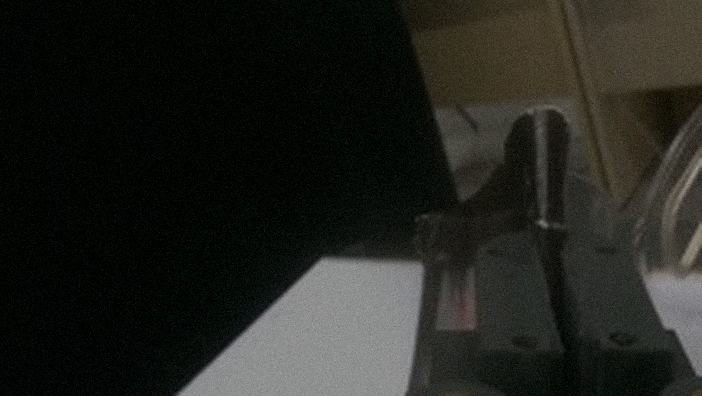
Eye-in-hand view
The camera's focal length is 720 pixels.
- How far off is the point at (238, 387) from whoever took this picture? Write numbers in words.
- fifty-five centimetres
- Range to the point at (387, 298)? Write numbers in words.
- fifty-eight centimetres
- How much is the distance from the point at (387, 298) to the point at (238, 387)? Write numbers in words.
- thirteen centimetres
